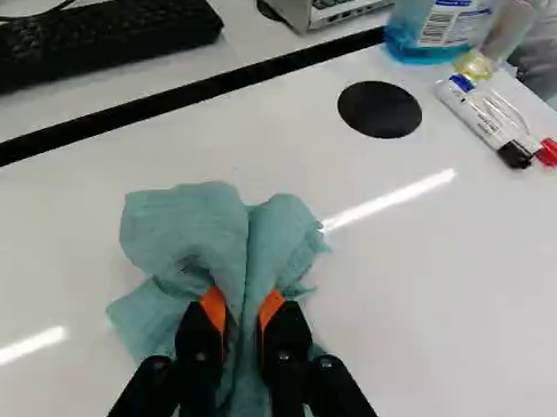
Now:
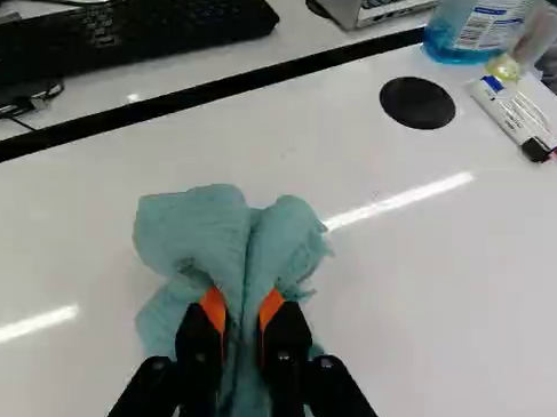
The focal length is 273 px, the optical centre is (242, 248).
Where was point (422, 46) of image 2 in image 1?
[383, 46]
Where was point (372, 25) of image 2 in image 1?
[327, 27]
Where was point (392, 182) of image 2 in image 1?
[354, 201]
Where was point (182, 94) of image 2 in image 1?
[116, 111]
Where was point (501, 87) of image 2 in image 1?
[471, 86]
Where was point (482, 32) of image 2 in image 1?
[446, 27]
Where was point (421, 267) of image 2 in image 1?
[390, 304]
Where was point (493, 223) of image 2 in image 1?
[471, 244]
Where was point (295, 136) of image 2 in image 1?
[243, 153]
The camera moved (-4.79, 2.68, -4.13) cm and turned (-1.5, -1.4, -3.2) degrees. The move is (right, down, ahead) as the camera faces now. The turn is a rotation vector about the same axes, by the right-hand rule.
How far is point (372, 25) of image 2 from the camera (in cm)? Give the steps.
Match in image 1: (327, 27)
Lens distortion: small
With the camera's turn undone = (327, 27) rotated by (1.5, 1.4, 3.2) degrees = (349, 18)
Disparity in x = 349 - 372 = -23 px
Pixels from centre = 349 - 242 = 107 px
Depth = (focal length * move right - pixels from centre * move ahead) / disparity = (273 * (-4.79) - 107 * (-4.13)) / (-23) = (-1307.67 - (-441.91)) / (-23) = -865.76 / (-23) = 37.6 cm
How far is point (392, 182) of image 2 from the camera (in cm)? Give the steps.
Match in image 1: (354, 201)
Lens distortion: small
With the camera's turn undone = (354, 201) rotated by (1.5, 1.4, 3.2) degrees = (365, 200)
Disparity in x = 365 - 392 = -27 px
Pixels from centre = 365 - 242 = 123 px
Depth = (focal length * move right - pixels from centre * move ahead) / disparity = (273 * (-4.79) - 123 * (-4.13)) / (-27) = (-1307.67 - (-507.99)) / (-27) = -799.68 / (-27) = 29.6 cm
